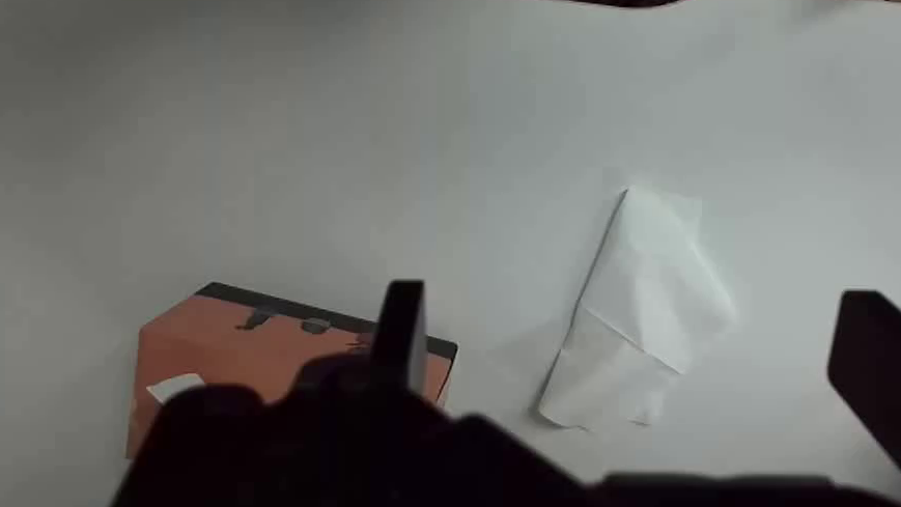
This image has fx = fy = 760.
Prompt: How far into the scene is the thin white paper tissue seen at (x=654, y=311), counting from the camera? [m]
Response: 0.660 m.

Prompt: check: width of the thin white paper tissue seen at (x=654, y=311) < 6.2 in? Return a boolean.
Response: True

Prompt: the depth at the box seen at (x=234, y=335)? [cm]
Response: 61.3 cm.

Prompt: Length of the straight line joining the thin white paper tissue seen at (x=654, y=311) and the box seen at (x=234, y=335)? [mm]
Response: 352 mm.

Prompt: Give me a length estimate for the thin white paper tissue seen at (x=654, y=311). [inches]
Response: 8.5 in.

